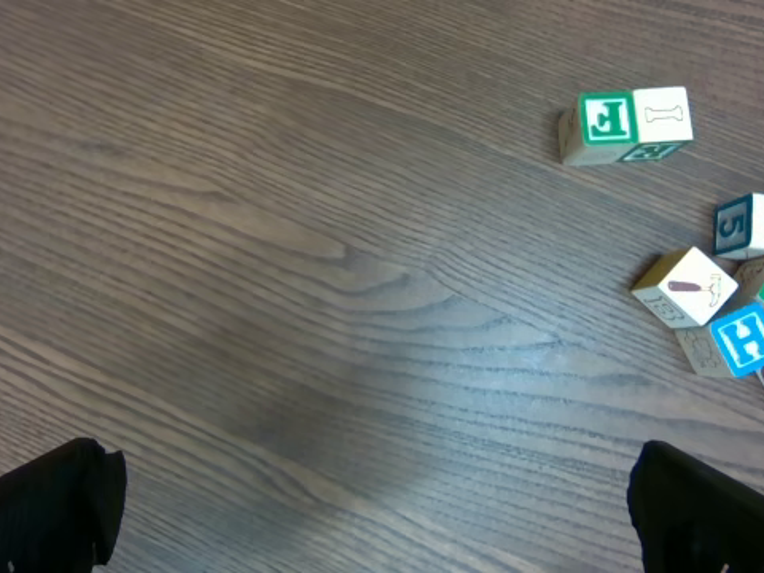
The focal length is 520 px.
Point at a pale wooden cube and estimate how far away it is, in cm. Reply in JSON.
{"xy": [685, 287], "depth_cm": 26.5}
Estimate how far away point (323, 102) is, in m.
0.31
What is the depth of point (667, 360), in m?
0.29
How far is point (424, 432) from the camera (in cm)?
28.6
